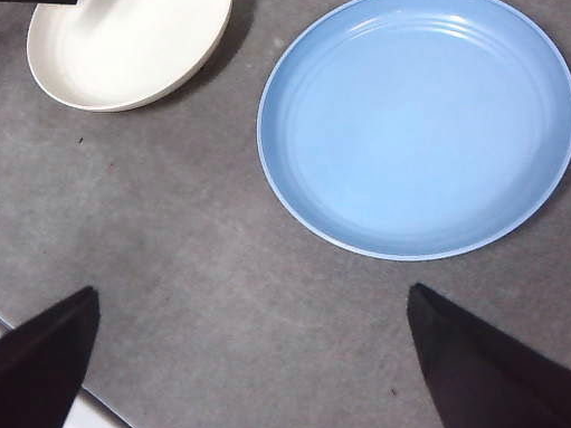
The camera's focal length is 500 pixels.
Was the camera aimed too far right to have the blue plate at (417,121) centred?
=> no
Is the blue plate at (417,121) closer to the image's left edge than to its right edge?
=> no
